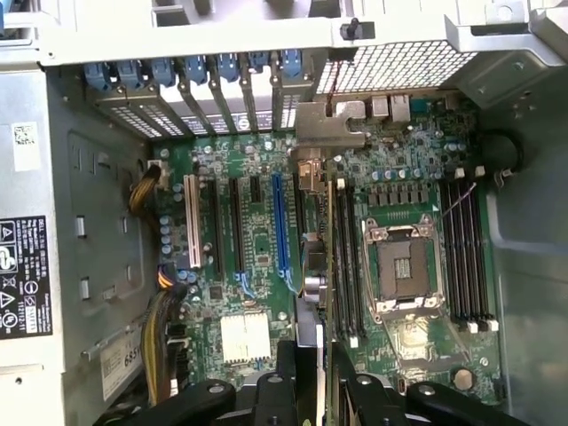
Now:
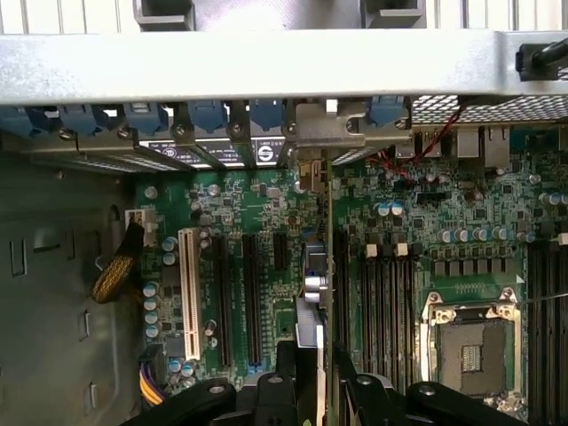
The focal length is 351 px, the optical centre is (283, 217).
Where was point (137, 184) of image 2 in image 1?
[154, 147]
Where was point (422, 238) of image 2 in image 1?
[359, 179]
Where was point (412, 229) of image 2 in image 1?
[351, 173]
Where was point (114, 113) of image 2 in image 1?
[146, 77]
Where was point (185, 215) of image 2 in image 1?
[188, 167]
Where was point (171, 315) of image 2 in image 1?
[180, 240]
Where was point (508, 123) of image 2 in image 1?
[405, 91]
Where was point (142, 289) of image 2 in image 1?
[159, 219]
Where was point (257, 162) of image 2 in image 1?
[238, 130]
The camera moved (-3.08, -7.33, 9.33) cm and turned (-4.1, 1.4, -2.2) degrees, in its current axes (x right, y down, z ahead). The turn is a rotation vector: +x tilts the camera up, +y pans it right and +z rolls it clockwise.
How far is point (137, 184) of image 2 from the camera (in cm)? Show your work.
Same point in image 1: (154, 147)
Lens distortion: small
With the camera's turn undone = (154, 147) rotated by (4.1, -1.4, 2.2) degrees = (145, 114)
Parallax in y = 114 − 184 = -70 px
Pixels from centre = 114 − 217 = -103 px
Depth = (focal length × move down − pixels from centre × move ahead) ÷ parallax = (351 × (-7.33) − (-103) × 9.33) ÷ (-70) = (-2572.83 − (-960.99)) ÷ (-70) = -1611.84 ÷ (-70) = 23.0 cm
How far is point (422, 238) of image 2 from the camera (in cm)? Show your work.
Same point in image 1: (359, 179)
Lens distortion: small
With the camera's turn undone = (359, 179) rotated by (4.1, -1.4, 2.2) degrees = (353, 156)
Parallax in y = 156 − 238 = -82 px
Pixels from centre = 156 − 217 = -61 px
Depth = (focal length × move down − pixels from centre × move ahead) ÷ parallax = (351 × (-7.33) − (-61) × 9.33) ÷ (-82) = (-2572.83 − (-569.13)) ÷ (-82) = -2003.7 ÷ (-82) = 24.4 cm
